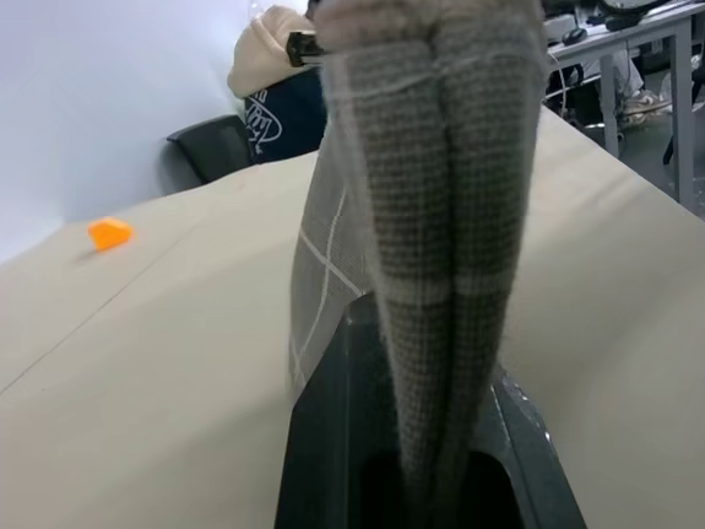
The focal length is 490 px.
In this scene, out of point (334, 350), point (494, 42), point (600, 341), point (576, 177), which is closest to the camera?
point (494, 42)

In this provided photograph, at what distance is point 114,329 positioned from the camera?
1.056 ft

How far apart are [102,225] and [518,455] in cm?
60.9

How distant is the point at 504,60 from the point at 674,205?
0.782ft

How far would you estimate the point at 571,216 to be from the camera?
0.882 feet

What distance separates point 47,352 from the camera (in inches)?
12.52

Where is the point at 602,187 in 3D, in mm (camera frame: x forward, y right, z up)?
(293, 153, 47)

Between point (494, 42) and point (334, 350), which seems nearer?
point (494, 42)

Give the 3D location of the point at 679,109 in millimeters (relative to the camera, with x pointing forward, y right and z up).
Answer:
(1286, 885, 419)

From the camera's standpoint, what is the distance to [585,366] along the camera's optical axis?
0.158 m

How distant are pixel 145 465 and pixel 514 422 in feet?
0.530

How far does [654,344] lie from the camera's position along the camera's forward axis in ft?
0.517

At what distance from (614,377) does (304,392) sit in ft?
0.396

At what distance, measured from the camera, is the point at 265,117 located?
1052 millimetres

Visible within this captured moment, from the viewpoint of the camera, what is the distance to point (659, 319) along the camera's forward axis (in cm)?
16.9

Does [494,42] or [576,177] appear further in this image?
[576,177]

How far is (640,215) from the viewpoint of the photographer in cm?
24.4

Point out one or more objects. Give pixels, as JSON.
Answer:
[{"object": "fabric", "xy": [448, 165]}, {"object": "hood", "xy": [277, 65]}]
